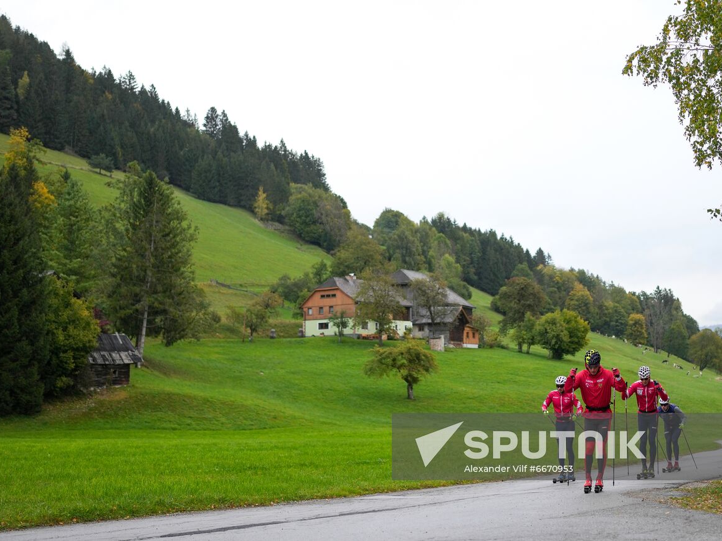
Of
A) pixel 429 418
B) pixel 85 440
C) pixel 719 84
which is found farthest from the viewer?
pixel 429 418

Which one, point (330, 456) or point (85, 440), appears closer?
point (330, 456)

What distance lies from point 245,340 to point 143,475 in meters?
61.8

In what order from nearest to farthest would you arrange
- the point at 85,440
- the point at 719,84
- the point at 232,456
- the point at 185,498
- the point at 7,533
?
the point at 7,533 < the point at 185,498 < the point at 719,84 < the point at 232,456 < the point at 85,440

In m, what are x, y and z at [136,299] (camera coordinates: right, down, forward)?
(-18.40, 2.35, 54.84)

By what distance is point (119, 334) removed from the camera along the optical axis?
4824cm

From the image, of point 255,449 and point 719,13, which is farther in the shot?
point 255,449

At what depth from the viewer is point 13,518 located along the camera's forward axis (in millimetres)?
11927

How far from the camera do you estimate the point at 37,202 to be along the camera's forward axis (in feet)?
240

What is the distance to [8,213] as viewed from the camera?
40.4 m

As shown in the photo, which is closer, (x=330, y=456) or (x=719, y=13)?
(x=719, y=13)

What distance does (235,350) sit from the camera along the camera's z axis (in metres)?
70.8

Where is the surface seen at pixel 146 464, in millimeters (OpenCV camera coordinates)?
(-6170, 5580, 19247)

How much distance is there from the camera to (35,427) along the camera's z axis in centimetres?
3627

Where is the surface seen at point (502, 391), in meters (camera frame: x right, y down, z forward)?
(12.65, 10.82, 59.82)

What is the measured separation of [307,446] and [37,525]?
46.9 feet

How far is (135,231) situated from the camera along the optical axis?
5621cm

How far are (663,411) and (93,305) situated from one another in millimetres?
42565

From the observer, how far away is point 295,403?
2000 inches

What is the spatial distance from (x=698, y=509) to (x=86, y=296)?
51.0 meters

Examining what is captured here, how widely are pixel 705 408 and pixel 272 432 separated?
147ft

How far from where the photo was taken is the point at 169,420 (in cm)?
4006

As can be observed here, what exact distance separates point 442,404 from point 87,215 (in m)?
41.4
